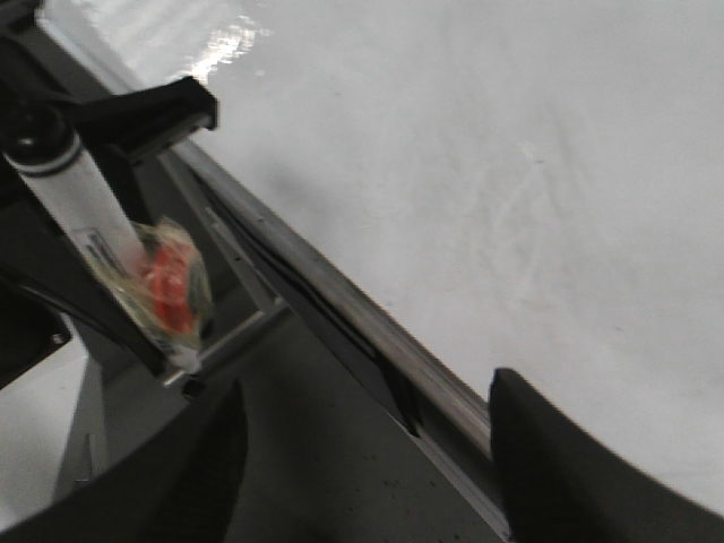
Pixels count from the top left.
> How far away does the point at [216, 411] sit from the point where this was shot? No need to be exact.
Around 10 cm
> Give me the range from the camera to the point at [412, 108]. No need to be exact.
Around 30 cm
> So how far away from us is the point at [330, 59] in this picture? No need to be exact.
Around 34 cm
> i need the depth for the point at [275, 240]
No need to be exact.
Around 38 cm
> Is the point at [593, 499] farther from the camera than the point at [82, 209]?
No
